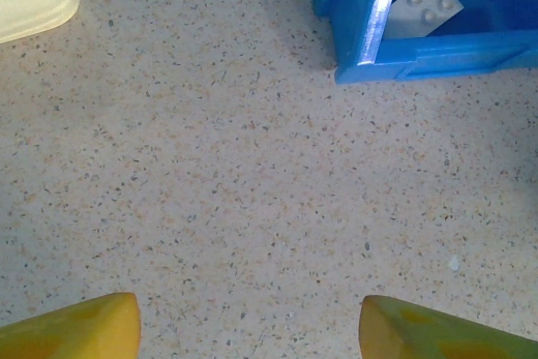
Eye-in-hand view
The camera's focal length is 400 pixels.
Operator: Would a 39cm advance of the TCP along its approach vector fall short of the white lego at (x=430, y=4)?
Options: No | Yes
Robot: No
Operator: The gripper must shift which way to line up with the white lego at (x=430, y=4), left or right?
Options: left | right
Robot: right
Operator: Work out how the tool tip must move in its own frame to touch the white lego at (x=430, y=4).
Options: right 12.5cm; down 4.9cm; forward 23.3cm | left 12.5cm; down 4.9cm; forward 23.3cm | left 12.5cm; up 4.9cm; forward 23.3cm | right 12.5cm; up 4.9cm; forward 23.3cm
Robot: right 12.5cm; up 4.9cm; forward 23.3cm
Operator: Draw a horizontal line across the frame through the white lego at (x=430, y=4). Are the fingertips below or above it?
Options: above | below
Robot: below
